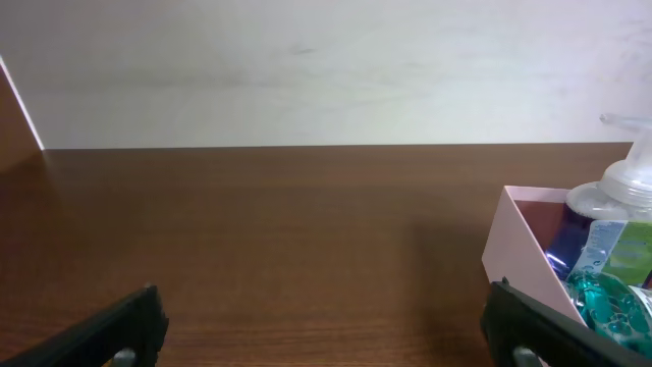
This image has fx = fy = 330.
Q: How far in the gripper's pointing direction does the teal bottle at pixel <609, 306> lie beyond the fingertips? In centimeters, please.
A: 11.5cm ahead.
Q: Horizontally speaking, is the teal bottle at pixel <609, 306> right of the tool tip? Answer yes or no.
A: Yes
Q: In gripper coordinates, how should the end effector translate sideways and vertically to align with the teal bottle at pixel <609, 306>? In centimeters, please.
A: Move 21.8cm to the right and 12.3cm down.
